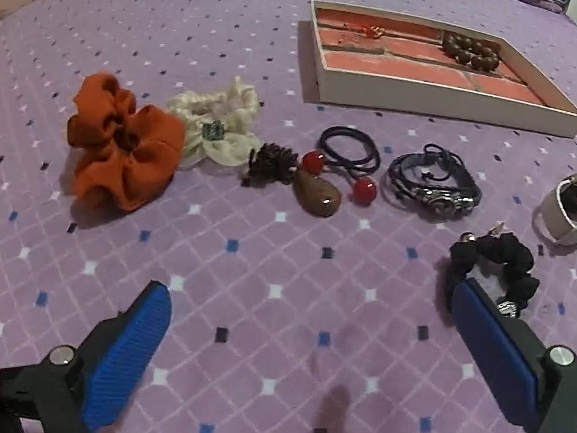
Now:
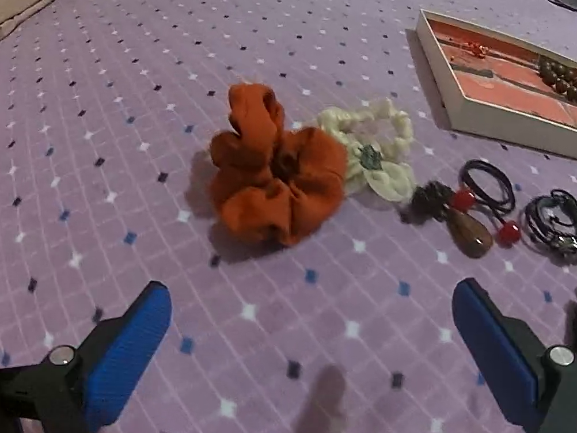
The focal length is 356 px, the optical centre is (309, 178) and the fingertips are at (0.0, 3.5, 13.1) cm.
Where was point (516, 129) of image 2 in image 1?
[394, 96]
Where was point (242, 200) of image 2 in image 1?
[86, 172]
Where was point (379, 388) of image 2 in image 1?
[203, 342]
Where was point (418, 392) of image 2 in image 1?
[244, 348]
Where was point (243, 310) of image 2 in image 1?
[85, 267]
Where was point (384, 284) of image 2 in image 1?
[213, 241]
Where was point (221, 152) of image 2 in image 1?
[73, 135]
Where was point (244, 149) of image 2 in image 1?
[83, 127]
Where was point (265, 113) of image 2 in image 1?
[104, 96]
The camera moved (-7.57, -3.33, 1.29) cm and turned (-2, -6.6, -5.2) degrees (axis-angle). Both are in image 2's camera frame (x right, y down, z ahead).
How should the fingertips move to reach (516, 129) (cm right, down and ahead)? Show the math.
In image 1: (394, 96)
Lens distortion: too large to triangulate
Depth ≈ 29.0 cm
Right of the camera ≈ 19.3 cm
Down from the camera ≈ -4.5 cm
From the fingertips = (right, down, depth) − fingertips = (19.3, -4.5, 29.0) − (0.0, 3.5, 13.1) = (19.3, -8.0, 15.9) cm
Would closing now pinch that exact spot? no
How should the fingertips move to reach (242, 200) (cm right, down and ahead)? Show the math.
In image 1: (86, 172)
Lens distortion: too large to triangulate
Depth ≈ 18.3 cm
Right of the camera = (x − centre x) × depth ÷ focal length = (242 − 309) × 18.3 ÷ 356 = -3.4 cm
Down from the camera = (y − centre y) × depth ÷ focal length = (200 − 178) × 18.3 ÷ 356 = 1.1 cm
From the fingertips = (right, down, depth) − fingertips = (-3.4, 1.1, 18.3) − (0.0, 3.5, 13.1) = (-3.4, -2.4, 5.2) cm
Would closing now pinch that exact spot? no
